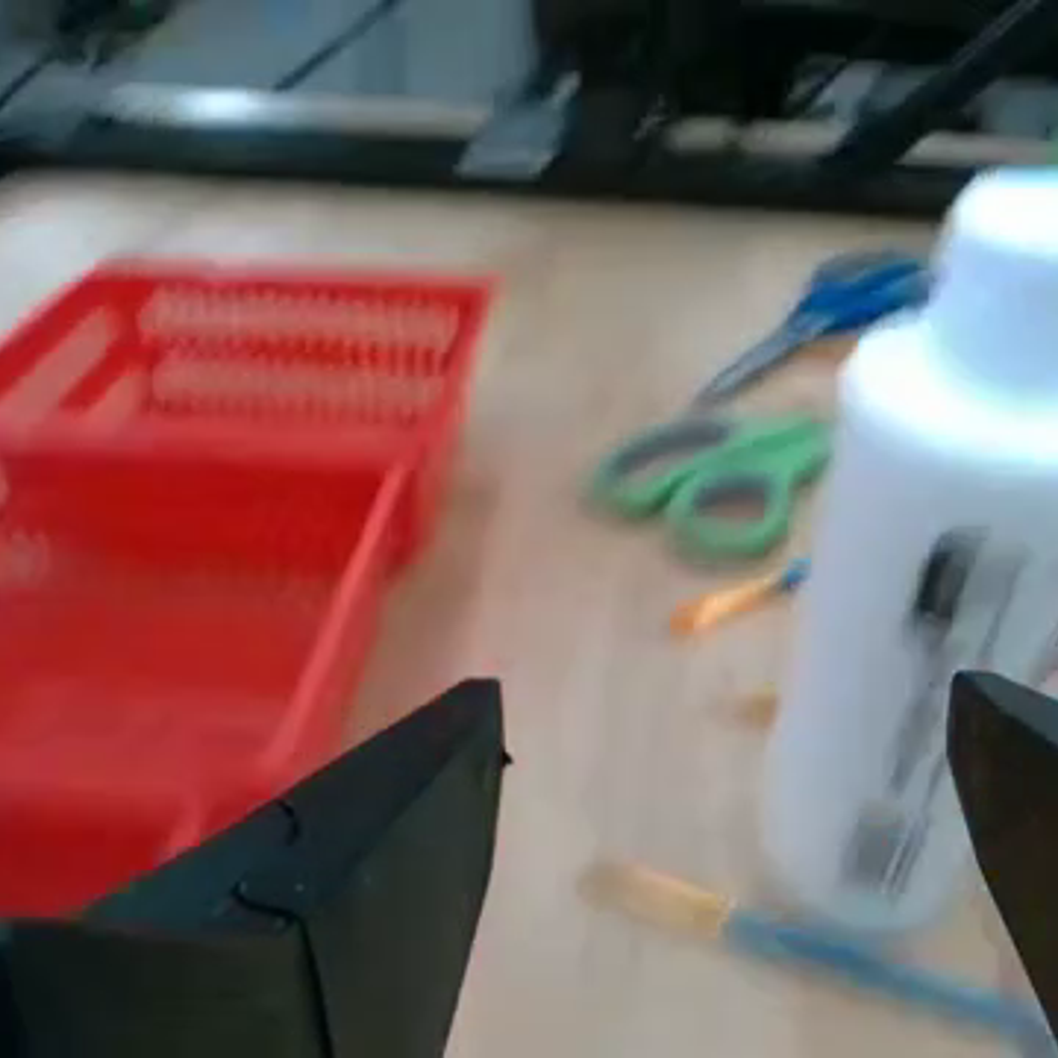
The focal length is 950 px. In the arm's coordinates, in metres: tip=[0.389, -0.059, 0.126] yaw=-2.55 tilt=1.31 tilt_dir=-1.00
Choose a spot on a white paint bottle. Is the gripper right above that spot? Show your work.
White paint bottle: pixel (953, 559)
Where the gripper would land: below the image
Error right in the image ≈ 0.042 m
Error up in the image ≈ 0.043 m
Image right, in the arm's axes = (cos(yaw), sin(yaw)) = (cos(-2.55), sin(-2.55)) = (-0.830, -0.558)
Image up, in the arm's axes = (-sin(yaw), cos(yaw)) = (0.558, -0.830)
Move = error right × image right + error up × image up = 0.042 × (-0.830, -0.558) + 0.043 × (0.558, -0.830) = (-0.011, -0.059) m
Target = tip + move = (0.389, -0.059) + (-0.011, -0.059) = (0.378, -0.118) m
Distance to move = √((-0.011)² + (-0.059)²) = 0.060 m
Lined up (within 0.02 m)? 0.060 ≥ 0.02, so no
